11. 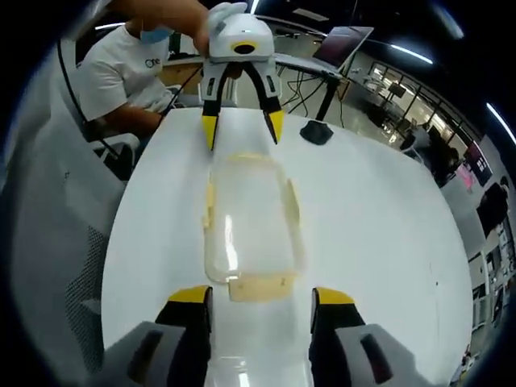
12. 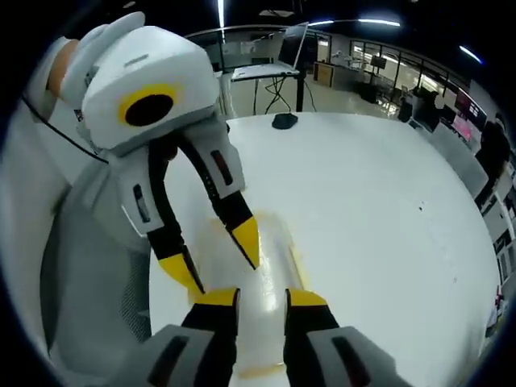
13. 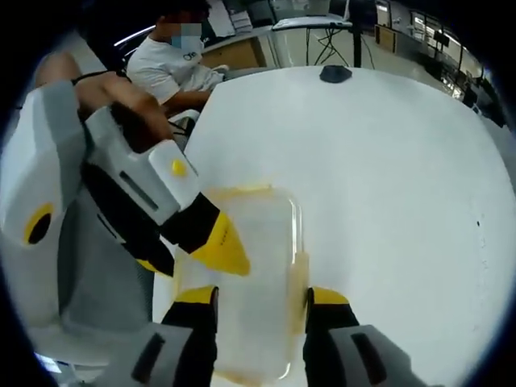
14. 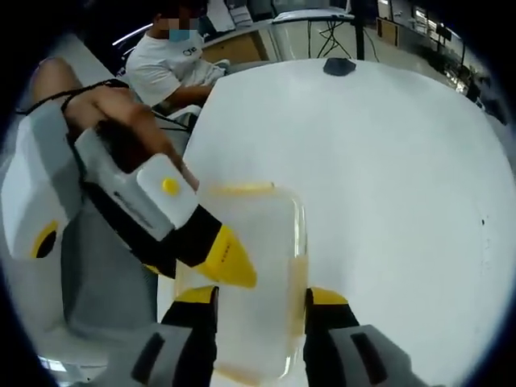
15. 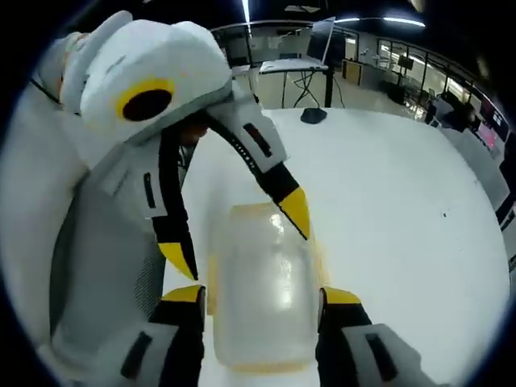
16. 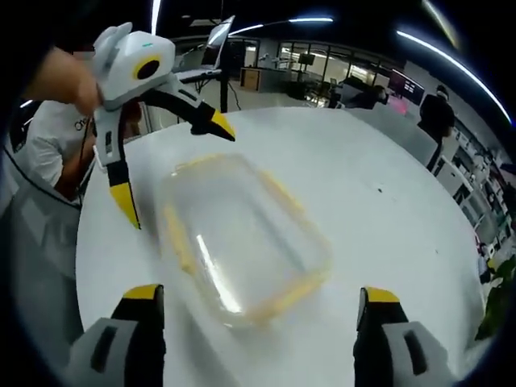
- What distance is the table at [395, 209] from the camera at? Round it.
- 11 inches.
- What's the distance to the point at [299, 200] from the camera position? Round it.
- 10 inches.
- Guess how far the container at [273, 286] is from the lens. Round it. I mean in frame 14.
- 7 inches.
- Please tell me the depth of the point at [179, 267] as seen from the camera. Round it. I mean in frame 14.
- 9 inches.
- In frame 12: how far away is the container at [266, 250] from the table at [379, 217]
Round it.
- 9 inches.
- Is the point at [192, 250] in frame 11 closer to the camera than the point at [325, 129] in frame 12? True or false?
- True.
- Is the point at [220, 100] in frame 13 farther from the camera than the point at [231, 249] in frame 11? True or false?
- True.
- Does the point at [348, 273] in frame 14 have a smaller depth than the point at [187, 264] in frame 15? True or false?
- False.
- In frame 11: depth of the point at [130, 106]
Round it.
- 15 inches.
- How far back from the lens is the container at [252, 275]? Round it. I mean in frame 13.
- 7 inches.
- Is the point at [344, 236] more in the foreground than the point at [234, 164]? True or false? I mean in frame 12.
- False.
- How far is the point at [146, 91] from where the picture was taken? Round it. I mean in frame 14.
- 18 inches.
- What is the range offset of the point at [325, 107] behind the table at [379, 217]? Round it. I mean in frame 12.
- 84 inches.
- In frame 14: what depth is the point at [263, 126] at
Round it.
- 11 inches.
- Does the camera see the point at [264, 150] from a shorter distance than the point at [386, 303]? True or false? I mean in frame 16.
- False.
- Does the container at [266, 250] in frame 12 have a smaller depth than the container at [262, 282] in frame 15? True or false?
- False.
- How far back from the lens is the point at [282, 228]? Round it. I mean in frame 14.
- 8 inches.
